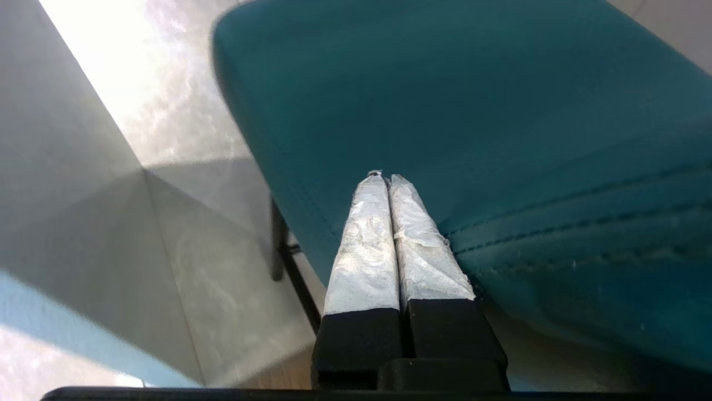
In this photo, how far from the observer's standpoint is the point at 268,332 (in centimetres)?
75.9

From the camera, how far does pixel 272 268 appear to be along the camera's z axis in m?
0.819

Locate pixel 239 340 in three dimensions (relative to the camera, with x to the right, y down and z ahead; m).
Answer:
(-0.241, 0.275, 0.742)

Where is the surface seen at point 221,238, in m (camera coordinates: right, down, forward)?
(-0.330, 0.077, 0.882)

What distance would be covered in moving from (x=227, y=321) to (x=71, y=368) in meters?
0.287

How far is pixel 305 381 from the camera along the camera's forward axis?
0.716 m

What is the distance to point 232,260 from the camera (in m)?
0.849

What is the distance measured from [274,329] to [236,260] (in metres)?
0.193

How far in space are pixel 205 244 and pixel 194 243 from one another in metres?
0.025

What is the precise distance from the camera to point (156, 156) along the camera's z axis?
101.0cm

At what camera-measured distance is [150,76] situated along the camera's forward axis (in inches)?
46.71

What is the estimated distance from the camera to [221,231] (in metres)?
0.893

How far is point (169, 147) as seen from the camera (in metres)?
1.036

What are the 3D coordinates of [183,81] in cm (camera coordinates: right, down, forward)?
(-58.0, -41.9, 120.0)

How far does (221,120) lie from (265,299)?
2.021 ft

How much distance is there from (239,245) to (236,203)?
0.425 ft

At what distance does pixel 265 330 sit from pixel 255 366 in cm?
7.3

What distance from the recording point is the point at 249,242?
2.896 ft
